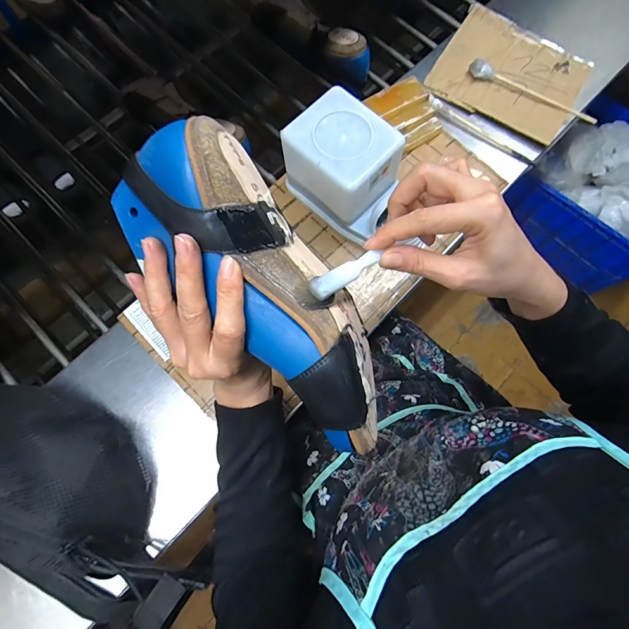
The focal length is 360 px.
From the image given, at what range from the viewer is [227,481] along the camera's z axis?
13.14 inches

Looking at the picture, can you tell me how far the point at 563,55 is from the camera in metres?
0.530

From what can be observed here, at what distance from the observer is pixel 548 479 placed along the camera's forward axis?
0.195 m

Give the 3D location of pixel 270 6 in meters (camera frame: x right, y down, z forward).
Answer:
(-0.067, -0.490, 0.569)

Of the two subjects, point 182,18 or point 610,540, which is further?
point 182,18

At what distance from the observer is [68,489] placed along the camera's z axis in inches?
13.90

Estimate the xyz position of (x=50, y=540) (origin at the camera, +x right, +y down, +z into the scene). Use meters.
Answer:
(-0.233, 0.200, 0.334)

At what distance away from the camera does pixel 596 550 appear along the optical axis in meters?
0.153

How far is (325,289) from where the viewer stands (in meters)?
0.208

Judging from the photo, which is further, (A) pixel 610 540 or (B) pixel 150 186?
(B) pixel 150 186

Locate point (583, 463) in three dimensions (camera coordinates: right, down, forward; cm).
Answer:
(15.7, 8.6, 19.7)

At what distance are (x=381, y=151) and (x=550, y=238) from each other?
106.6cm

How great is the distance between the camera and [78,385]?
0.439m

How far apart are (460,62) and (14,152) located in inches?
43.83

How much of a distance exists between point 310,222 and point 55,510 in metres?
0.402

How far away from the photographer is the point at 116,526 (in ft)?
1.212

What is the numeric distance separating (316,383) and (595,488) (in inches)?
6.37

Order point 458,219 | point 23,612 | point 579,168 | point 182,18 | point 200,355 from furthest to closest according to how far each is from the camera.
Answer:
point 579,168 → point 182,18 → point 23,612 → point 200,355 → point 458,219

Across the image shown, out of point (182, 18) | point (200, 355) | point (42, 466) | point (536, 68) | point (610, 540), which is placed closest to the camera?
point (610, 540)

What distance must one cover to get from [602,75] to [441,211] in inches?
23.92

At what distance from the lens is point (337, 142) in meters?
0.388

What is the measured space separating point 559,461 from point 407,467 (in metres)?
0.097

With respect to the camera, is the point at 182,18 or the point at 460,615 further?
the point at 182,18
